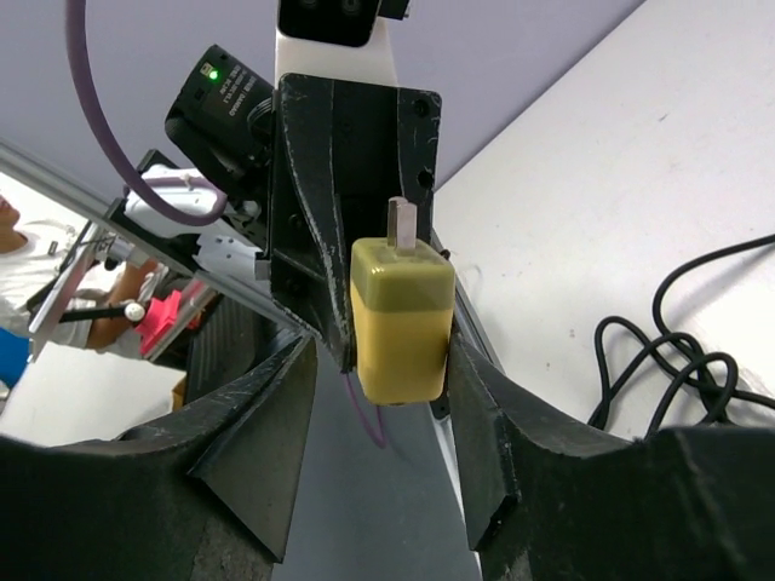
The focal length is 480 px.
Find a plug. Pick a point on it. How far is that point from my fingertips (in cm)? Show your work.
Where the fingertips would meet: at (380, 347), depth ≈ 14.9 cm
Plug: at (403, 320), depth ≈ 14.0 cm
Ahead = object depth - fingertip depth = 14.0 - 14.9 = -0.9 cm
Right of the fingertips ≈ 0.7 cm
Down from the fingertips ≈ -0.9 cm
Straight-line distance = √(ahead² + right² + down²) = √((-0.9)² + 0.7² + (-0.9)²) = 1.5 cm
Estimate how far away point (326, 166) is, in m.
0.19
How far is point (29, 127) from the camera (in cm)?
61.4
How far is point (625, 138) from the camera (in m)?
0.57
